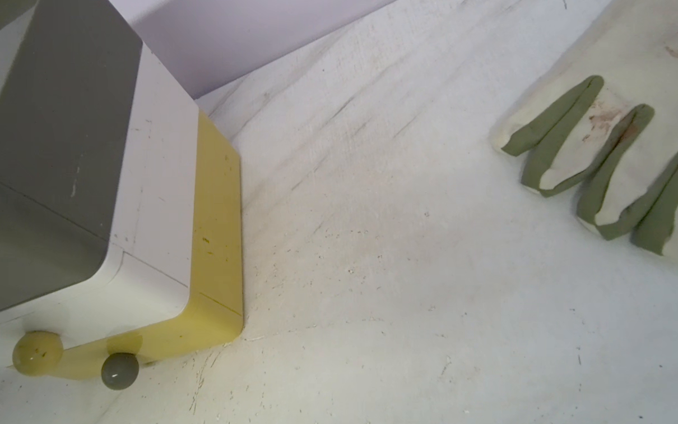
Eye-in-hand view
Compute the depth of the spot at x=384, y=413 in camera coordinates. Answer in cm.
Roughly 25.2 cm

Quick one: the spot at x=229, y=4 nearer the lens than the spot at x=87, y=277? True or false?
False

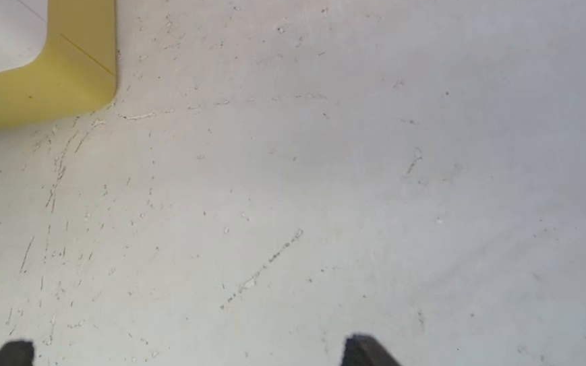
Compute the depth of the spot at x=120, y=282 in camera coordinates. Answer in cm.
Roughly 24.6 cm

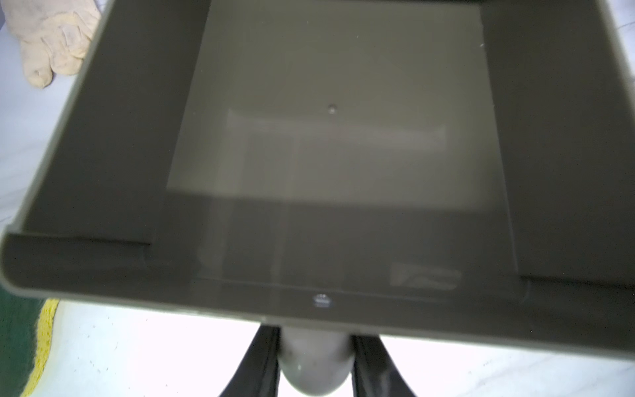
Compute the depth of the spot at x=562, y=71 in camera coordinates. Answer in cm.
Roughly 9.1 cm

